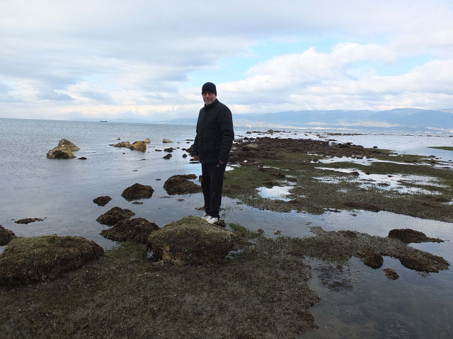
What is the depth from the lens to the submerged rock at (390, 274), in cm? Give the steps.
Opposite edges: (384, 268), (396, 279)
True size across the line of sight ≈ 27.8 cm
Apparent size = √((396 - 384)² + (279 - 268)²) = 16 px
Focal length ≈ 270 px
Distance = focal length · true size / apparent size = 270 · 27.8 / 16 = 469.1 cm
